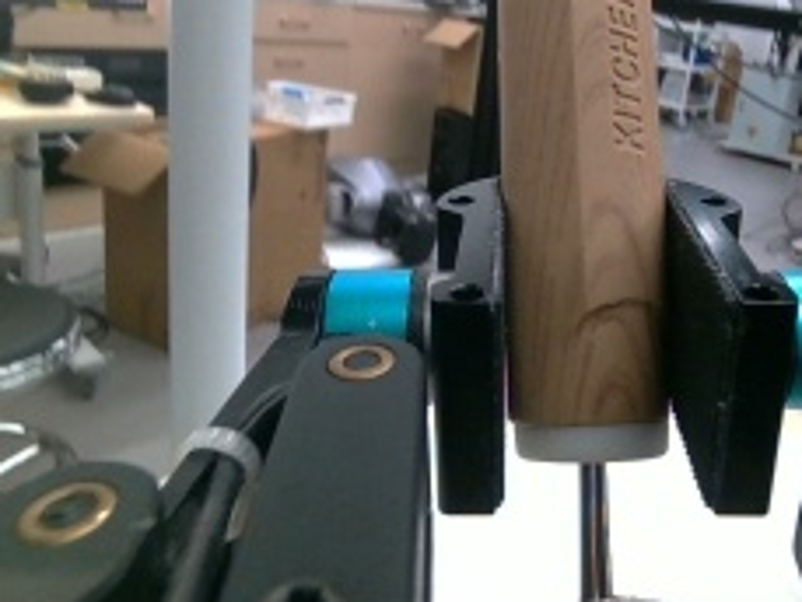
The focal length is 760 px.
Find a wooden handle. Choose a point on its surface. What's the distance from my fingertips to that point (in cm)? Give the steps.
Where the fingertips would meet: pixel (573, 263), depth ≈ 11.4 cm
Wooden handle: pixel (583, 134), depth ≈ 8.5 cm
Ahead = object depth - fingertip depth = 8.5 - 11.4 = -2.9 cm
Right of the fingertips ≈ -0.1 cm
Down from the fingertips ≈ -1.6 cm
Distance = sqrt(ahead^2 + right^2 + down^2) = sqrt((-2.9)^2 + (-0.1)^2 + (-1.6)^2) = 3.3 cm
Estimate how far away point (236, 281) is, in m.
0.206
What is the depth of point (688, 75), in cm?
568.6
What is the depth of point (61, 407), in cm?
161.1
